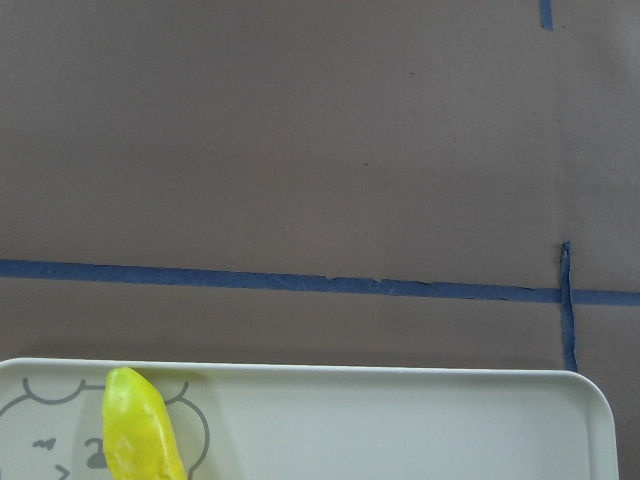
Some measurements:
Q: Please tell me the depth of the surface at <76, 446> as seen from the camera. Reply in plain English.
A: From the viewpoint of this photo, the surface at <76, 446> is 0.249 m away.
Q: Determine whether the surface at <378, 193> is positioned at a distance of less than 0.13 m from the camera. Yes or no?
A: No
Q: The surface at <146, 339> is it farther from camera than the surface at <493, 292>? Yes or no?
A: No
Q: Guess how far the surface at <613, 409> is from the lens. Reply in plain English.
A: Relative to the camera, the surface at <613, 409> sits at a depth of 0.310 m.
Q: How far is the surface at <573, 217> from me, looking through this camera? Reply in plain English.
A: Seen from the camera, the surface at <573, 217> lies at a depth of 0.332 m.
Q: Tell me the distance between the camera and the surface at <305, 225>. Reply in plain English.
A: Relative to the camera, the surface at <305, 225> sits at a depth of 0.297 m.
